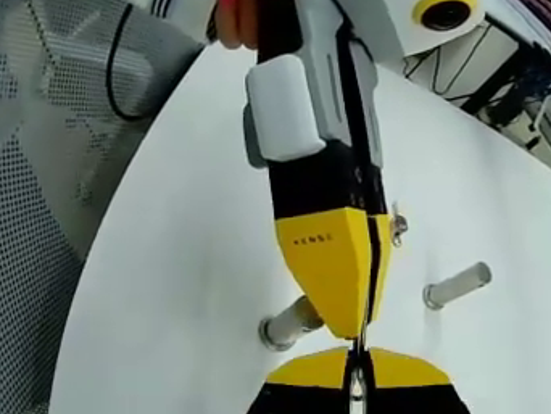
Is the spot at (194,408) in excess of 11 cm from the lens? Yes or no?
yes
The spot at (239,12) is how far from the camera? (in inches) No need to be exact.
6 in
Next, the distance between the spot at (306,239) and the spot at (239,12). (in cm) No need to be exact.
11 cm
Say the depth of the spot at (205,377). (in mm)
196 mm
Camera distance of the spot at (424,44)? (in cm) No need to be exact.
14 cm
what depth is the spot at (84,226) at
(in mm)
253 mm
